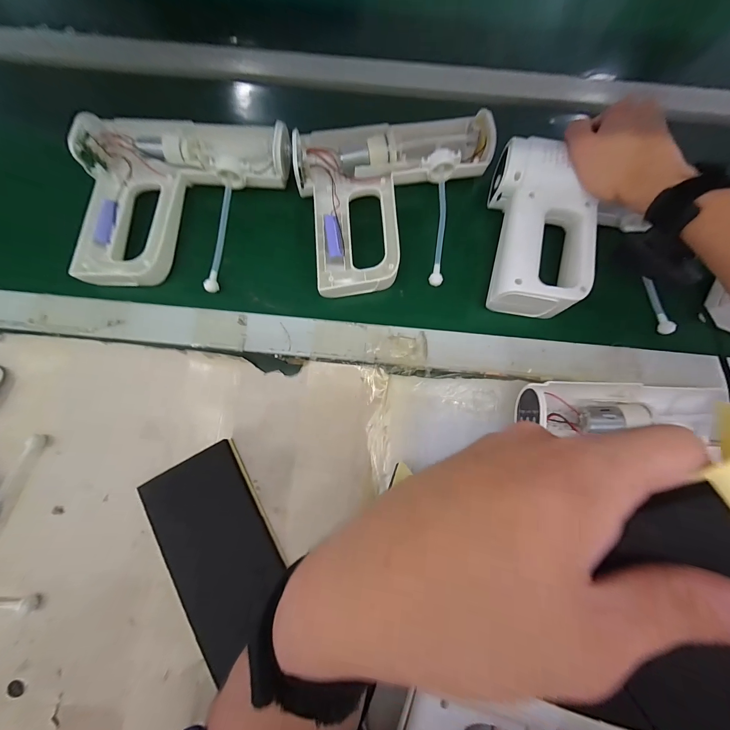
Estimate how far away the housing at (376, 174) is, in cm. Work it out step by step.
Edge pixels: (291, 144), (496, 144)
Actual span ≈ 22.0 cm
Span in pixels = 496 - 291 = 205 px
Focal length ≈ 340 px
Depth = focal length · actual span / span in pixels = 340 · 22.0 / 205 = 36.5 cm
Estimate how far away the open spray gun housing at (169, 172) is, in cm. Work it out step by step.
Edge pixels: (67, 146), (290, 146)
Actual span ≈ 24.4 cm
Span in pixels = 290 - 67 = 223 px
Depth = focal length · actual span / span in pixels = 340 · 24.4 / 223 = 37.2 cm
